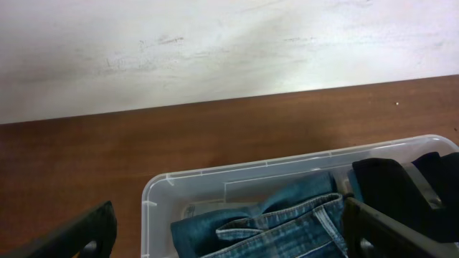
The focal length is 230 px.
Is the gripper to the left of the garment seen at [203, 233] in the image? Answer yes or no.
Answer: No.
Homework: in the wrist camera image, how far above or below the gripper axis is the garment seen at [203, 233]? No need to be exact.
Answer: Move 168 mm down.
Tell me how far the end effector's fingertips are from the container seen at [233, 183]. No need to be exact.
Answer: 220 mm.
